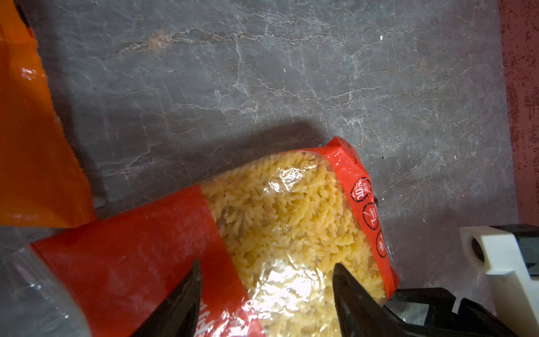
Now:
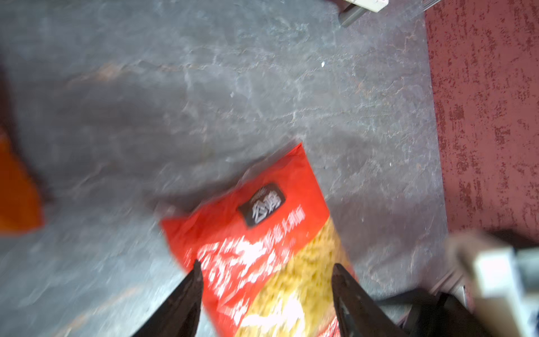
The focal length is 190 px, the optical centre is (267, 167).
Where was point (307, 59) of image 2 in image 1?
[364, 31]
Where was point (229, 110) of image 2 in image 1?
[282, 87]
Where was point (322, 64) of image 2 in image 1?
[381, 37]
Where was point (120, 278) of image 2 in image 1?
hidden
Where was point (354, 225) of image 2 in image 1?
[415, 226]
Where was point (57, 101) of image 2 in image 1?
[109, 72]
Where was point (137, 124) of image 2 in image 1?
[187, 100]
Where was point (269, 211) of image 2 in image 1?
moved
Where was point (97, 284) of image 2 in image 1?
hidden
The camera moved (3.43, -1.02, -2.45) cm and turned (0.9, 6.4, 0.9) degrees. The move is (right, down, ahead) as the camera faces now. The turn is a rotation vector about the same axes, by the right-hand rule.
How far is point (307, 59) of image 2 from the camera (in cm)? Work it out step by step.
In image 1: (364, 31)
Lens distortion: small, but non-square pixels can throw off triangulation
Estimated depth: about 28.0 cm
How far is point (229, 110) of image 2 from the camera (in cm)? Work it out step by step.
In image 1: (282, 87)
Lens distortion: small
Corrected for the turn = (282, 87) rotated by (-0.9, -6.4, -0.9) degrees = (259, 91)
Parallax in x = 259 - 229 = 30 px
Pixels from centre = 259 - 267 = -8 px
Depth = (focal length * move right - pixels from centre * move ahead) / parallax = (190 * 3.43 - (-8) * (-2.45)) / 30 = (651.7 - 19.6) / 30 = 632.1 / 30 = 21.1 cm
